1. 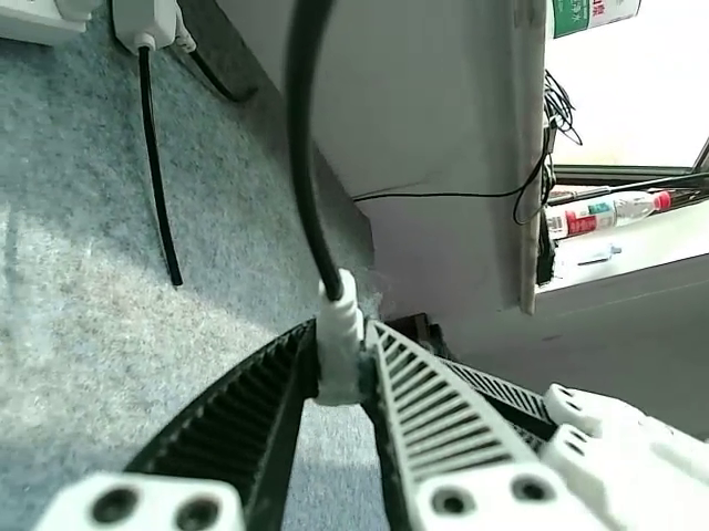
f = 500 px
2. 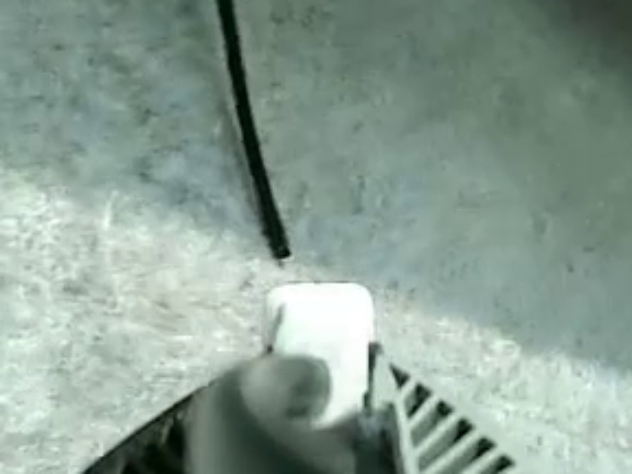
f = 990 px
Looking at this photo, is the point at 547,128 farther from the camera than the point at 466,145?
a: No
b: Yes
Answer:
b
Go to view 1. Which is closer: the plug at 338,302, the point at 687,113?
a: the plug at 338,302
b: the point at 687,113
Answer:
a
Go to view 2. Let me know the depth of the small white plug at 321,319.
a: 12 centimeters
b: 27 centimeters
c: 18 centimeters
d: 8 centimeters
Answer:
a
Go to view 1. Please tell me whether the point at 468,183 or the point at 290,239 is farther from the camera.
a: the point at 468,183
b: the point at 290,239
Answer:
a
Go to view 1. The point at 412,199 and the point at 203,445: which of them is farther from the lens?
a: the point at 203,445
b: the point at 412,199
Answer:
b
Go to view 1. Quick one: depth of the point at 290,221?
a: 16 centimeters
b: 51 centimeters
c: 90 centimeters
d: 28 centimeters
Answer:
b
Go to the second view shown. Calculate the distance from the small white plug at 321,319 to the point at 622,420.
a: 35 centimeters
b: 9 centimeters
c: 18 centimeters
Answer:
a
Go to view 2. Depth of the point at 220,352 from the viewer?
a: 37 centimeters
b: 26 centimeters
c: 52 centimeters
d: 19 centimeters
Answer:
b
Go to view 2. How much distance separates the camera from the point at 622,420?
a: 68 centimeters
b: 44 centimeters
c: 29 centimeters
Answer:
b
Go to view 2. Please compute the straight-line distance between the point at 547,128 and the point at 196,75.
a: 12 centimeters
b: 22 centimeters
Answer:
b
